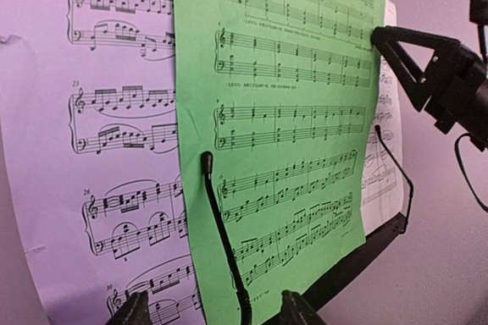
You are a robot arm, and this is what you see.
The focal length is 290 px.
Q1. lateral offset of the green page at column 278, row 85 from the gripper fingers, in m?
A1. Just about 0.040 m right.

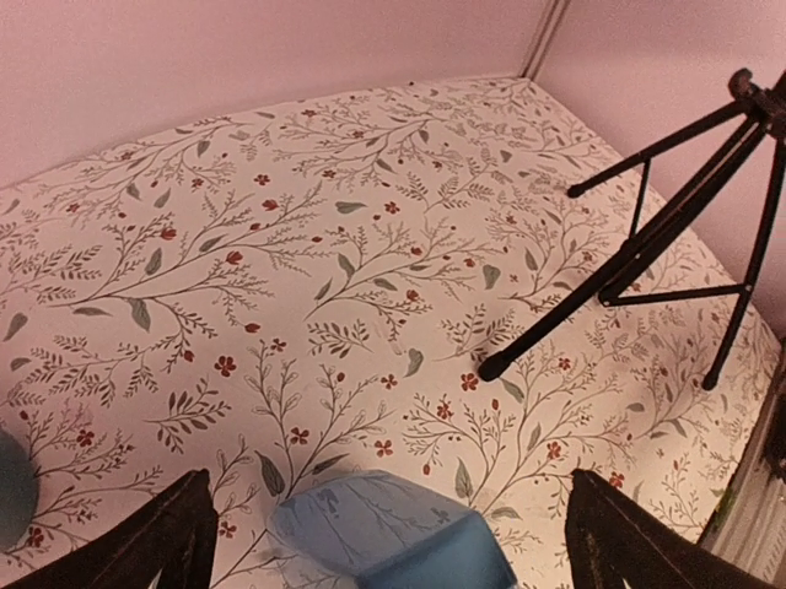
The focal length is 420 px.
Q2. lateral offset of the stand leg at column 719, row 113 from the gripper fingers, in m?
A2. Just about 0.273 m right.

